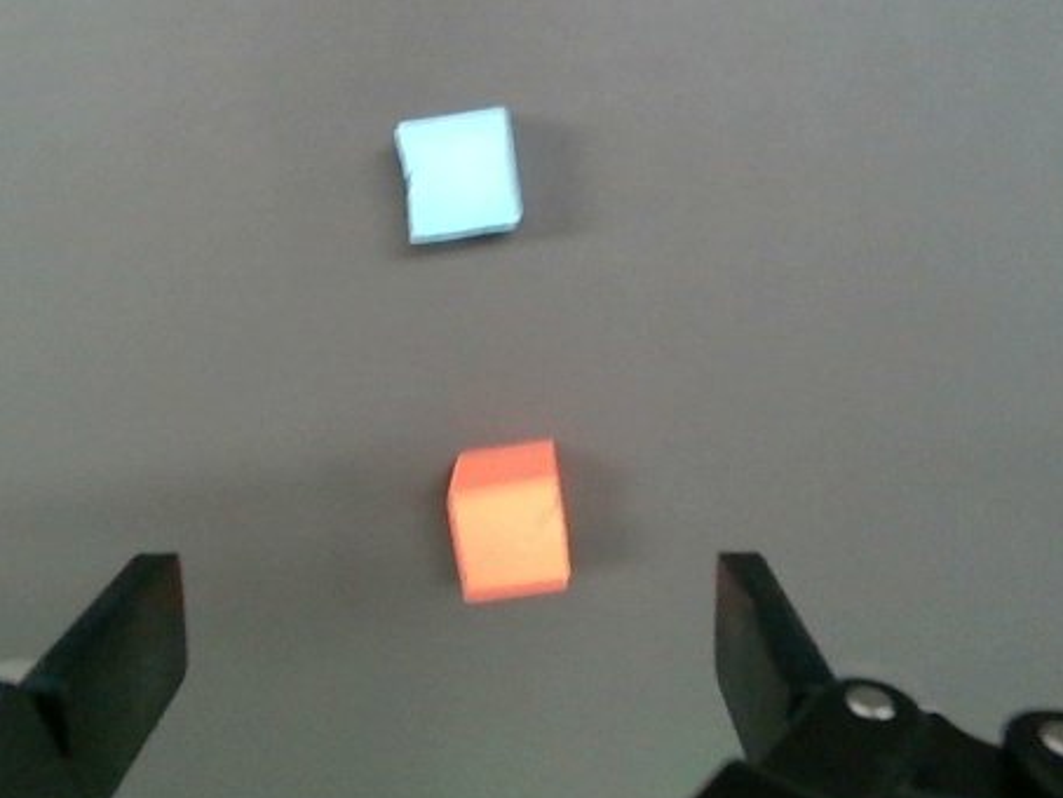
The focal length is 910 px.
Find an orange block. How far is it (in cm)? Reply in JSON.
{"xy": [510, 531], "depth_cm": 52.1}
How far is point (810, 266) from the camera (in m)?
0.551
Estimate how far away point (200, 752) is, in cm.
61.3
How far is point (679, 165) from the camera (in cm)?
54.6
